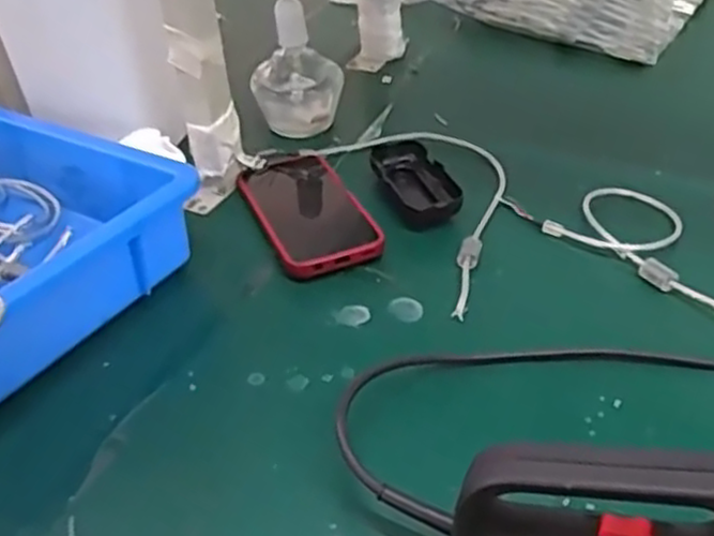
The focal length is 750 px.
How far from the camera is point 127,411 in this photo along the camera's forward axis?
482mm

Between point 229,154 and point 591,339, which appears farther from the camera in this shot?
point 229,154

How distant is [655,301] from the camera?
0.542 meters

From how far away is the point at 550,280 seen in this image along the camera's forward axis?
0.567 metres

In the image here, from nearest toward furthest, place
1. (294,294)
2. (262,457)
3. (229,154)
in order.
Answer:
(262,457)
(294,294)
(229,154)

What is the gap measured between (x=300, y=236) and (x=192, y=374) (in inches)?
13.17

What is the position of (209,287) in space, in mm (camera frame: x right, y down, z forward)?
(-113, 15, 577)

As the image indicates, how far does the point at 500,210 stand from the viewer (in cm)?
63.5

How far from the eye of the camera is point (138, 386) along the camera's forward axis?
0.497 m

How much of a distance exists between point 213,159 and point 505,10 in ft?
1.508

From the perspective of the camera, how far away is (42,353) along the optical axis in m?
0.487

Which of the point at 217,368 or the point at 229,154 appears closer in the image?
the point at 217,368

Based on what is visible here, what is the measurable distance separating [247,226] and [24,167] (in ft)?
0.706

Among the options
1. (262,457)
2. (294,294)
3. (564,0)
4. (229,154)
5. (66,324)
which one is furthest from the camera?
(564,0)

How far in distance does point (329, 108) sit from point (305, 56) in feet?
0.180

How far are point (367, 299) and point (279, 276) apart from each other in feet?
0.250

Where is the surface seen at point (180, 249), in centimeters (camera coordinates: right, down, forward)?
(-13.3, -1.4, 57.1)

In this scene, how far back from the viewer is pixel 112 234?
49.1 centimetres

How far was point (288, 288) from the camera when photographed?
0.575 meters

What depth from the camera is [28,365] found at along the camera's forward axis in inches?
18.93

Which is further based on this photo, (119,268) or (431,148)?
(431,148)

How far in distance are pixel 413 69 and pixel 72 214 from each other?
427 mm

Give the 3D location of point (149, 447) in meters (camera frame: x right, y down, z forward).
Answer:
(-0.126, 0.109, 0.460)
